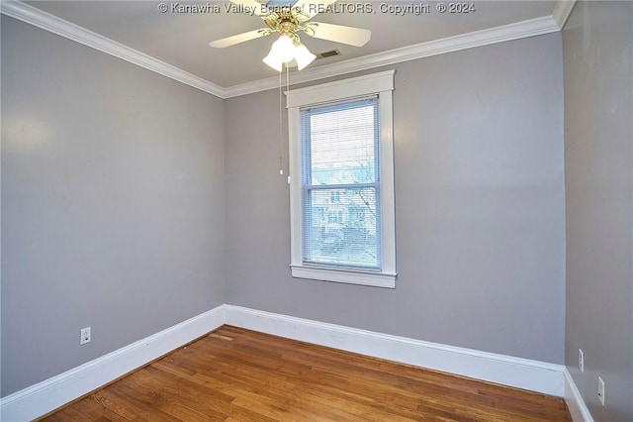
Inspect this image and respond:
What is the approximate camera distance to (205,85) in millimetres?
3113

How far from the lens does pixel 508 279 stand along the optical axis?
219 centimetres

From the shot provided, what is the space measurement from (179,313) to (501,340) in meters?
2.76

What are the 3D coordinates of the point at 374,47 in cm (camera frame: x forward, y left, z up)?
(243, -47, 132)

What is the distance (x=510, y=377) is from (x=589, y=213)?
132 cm

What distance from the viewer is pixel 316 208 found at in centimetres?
295

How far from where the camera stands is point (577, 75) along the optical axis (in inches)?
70.2

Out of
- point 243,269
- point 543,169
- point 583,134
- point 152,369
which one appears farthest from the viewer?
point 243,269

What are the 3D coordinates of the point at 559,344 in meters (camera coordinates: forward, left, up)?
(2.07, -1.67, -0.91)

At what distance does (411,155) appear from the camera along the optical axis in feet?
8.15

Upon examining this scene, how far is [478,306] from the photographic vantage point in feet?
7.49

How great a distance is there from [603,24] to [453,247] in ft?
4.98

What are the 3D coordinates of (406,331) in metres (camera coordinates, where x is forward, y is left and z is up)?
(2.53, -0.76, -1.01)

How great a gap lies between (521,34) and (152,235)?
3.27m

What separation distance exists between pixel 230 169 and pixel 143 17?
1.60 metres

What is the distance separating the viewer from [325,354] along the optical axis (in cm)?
271

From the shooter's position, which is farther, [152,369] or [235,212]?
[235,212]

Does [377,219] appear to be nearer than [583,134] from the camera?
No

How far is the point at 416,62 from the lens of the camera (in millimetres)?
2455

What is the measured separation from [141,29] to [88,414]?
8.60ft

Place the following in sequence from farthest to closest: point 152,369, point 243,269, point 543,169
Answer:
point 243,269, point 152,369, point 543,169

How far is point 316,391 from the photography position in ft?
7.11

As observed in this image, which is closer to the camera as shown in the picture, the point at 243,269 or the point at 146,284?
the point at 146,284
